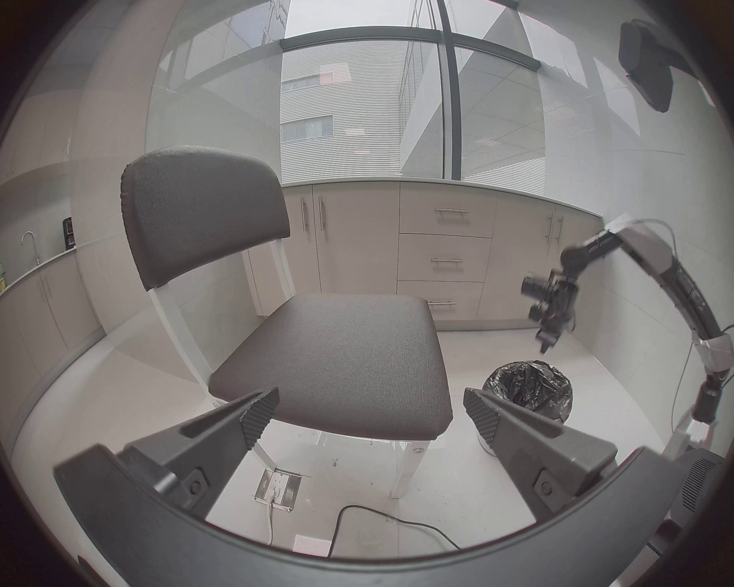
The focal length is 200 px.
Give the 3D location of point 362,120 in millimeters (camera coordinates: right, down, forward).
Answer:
(-34, -1140, 1052)

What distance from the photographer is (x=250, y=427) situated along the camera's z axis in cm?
6.6

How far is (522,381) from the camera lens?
49.8 cm

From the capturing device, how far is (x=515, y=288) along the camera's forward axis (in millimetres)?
918

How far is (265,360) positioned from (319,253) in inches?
26.47

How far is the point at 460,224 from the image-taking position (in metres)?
0.808

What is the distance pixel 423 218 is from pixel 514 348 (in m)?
0.864

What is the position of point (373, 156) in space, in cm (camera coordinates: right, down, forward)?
(3.9, -90.9, 115.4)

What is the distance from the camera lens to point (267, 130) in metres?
0.951

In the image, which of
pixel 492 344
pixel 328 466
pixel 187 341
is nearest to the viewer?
pixel 187 341

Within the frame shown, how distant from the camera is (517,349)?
0.922 metres

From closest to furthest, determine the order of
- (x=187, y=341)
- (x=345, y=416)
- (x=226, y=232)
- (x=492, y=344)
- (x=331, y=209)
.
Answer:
(x=345, y=416) → (x=187, y=341) → (x=226, y=232) → (x=331, y=209) → (x=492, y=344)

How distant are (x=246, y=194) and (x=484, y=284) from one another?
1.032 m

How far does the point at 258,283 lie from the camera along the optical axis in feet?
3.148

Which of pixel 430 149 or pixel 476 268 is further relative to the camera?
pixel 430 149

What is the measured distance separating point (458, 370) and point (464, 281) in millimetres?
429

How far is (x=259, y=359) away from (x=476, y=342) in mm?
1070

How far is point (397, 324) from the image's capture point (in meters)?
0.399

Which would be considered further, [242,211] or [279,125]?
[279,125]

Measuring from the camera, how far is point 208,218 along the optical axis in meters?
0.251

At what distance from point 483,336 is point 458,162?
3.553 feet

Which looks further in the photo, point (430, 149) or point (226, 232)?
point (430, 149)

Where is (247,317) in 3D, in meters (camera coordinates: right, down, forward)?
(-0.642, 0.127, 0.961)
